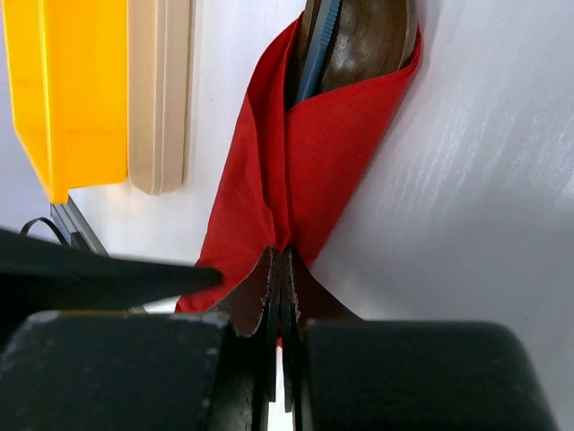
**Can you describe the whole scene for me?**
A dark gripper is at work over a pale, smooth surface, where a red cloth is folded around some brown and grey-blue items. To the left are a bright yellow-orange container and a long beige object with rounded corners.

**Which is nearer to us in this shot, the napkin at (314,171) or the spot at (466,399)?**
The spot at (466,399).

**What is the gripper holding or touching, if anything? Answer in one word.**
Cloth

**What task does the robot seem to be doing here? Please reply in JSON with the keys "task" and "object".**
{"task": "folding or wrapping", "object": "red cloth"}

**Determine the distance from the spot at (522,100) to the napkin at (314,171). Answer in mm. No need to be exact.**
66mm.

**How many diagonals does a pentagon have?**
Five diagonals

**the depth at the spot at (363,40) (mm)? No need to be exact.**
113mm.

